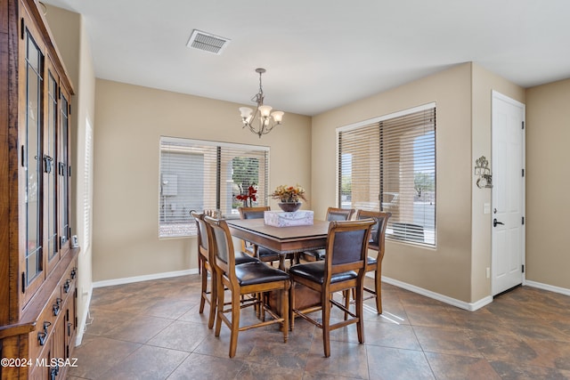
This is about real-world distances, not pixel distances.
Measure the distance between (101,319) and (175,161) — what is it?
91.5 inches

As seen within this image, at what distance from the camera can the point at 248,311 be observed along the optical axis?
126 inches

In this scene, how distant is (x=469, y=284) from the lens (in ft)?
10.7

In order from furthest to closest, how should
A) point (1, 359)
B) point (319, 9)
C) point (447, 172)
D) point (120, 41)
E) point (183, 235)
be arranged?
1. point (183, 235)
2. point (447, 172)
3. point (120, 41)
4. point (319, 9)
5. point (1, 359)

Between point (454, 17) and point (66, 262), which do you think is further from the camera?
point (454, 17)

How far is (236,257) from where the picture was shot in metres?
3.14

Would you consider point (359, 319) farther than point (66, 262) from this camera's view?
Yes

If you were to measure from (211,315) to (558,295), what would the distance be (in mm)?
4227

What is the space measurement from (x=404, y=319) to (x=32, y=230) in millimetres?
3099

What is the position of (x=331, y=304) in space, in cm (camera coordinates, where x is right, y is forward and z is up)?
(50, 316, -122)

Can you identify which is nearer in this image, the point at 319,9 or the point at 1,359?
the point at 1,359

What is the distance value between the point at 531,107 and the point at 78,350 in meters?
5.78

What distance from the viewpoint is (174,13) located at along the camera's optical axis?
2486mm

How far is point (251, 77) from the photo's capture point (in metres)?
3.86

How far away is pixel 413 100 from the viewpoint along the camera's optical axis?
3939 mm

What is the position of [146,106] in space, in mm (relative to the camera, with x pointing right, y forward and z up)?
(-1971, 4238, 1191)

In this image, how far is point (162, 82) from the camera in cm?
404

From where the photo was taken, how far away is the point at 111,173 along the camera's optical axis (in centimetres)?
399

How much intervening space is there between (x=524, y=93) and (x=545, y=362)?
3434mm

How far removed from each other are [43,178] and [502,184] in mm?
4520

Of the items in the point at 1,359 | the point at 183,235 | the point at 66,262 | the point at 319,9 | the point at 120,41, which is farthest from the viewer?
the point at 183,235

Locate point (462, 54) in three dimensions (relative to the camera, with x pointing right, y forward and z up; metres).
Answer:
(1.88, 3.15, 1.43)

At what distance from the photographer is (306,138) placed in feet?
19.0
